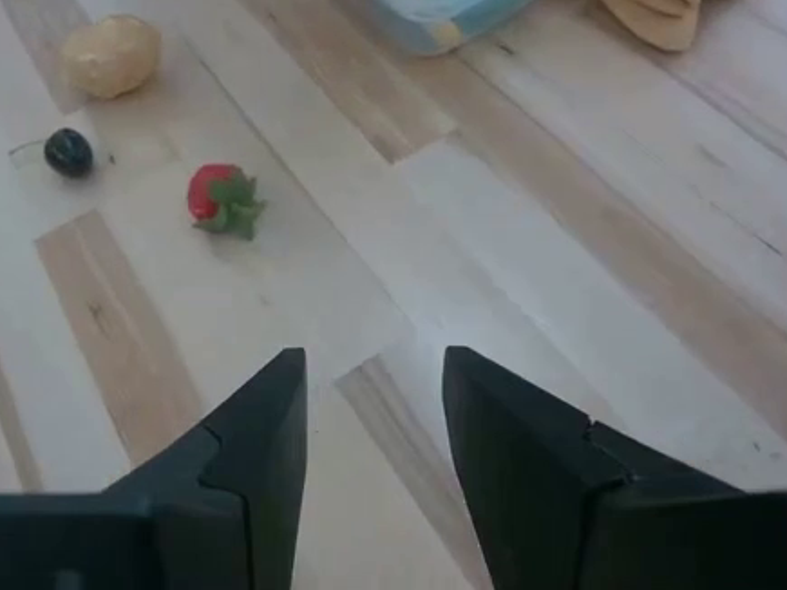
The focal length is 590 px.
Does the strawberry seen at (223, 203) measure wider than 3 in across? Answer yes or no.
no
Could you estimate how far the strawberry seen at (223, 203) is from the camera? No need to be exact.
11 in
